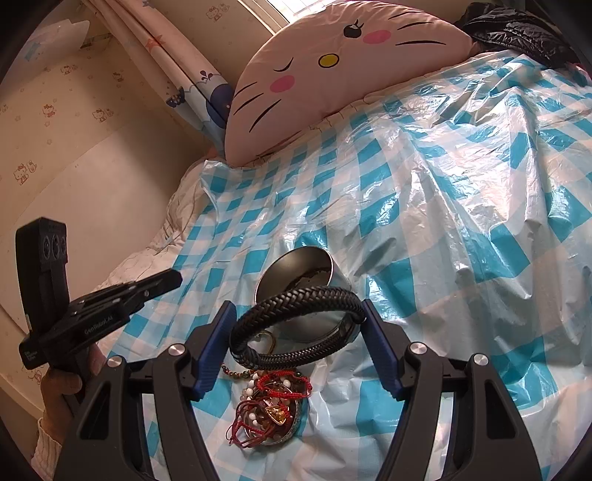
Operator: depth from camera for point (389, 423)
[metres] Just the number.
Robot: 0.109
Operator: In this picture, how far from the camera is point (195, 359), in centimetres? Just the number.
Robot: 7.0
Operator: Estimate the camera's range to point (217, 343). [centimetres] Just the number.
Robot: 8.6
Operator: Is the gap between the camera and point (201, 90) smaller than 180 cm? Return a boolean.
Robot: true
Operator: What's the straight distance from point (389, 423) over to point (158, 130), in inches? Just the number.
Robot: 56.2
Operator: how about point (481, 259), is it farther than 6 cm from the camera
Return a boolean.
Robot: true
